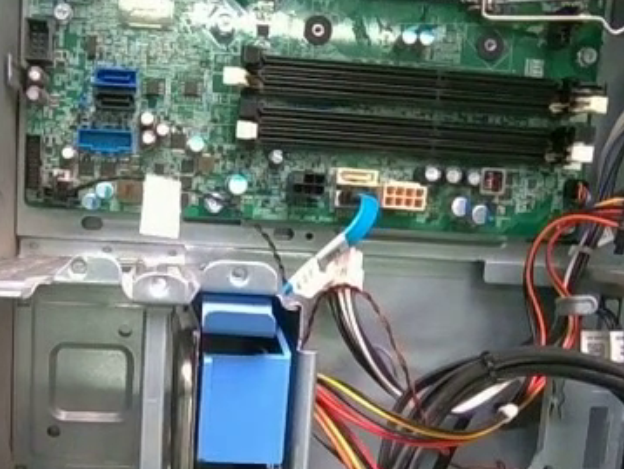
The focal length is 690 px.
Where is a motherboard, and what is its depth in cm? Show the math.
Location: (284, 53)
Opposite edges: (23, 40), (597, 70)
Apparent size = √((597 - 23)² + (70 - 40)²) = 575 px
True size ≈ 24.3 cm
Depth = focal length × true size / apparent size = 690 × 24.3 / 575 = 29.2 cm
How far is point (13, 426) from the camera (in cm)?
31.2
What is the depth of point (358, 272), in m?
0.30
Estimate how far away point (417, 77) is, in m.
0.29
